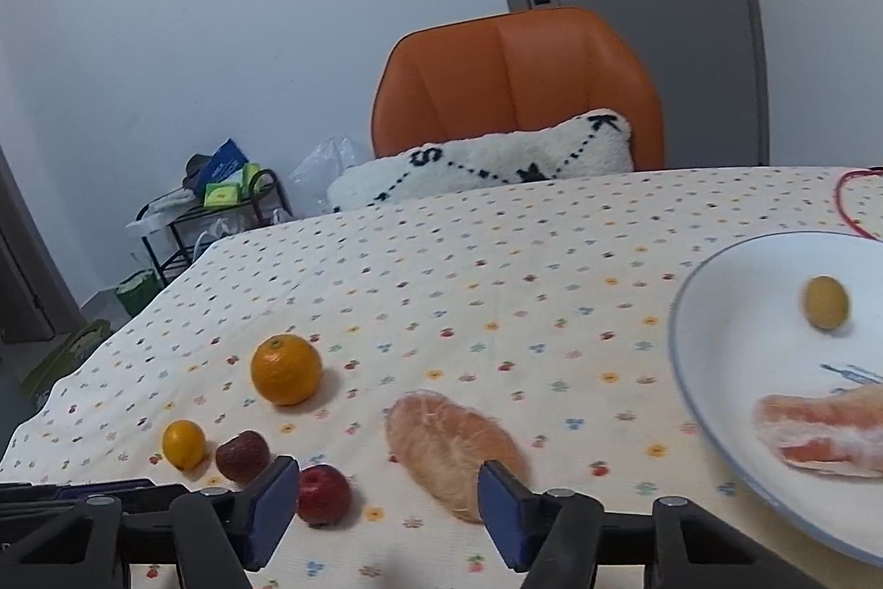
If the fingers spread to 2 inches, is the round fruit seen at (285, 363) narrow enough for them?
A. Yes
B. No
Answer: A
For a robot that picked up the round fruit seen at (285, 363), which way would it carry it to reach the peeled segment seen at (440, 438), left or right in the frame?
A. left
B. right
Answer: B
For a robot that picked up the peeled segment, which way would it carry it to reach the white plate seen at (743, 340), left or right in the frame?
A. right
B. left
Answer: A
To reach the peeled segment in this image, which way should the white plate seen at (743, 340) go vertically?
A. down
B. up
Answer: A
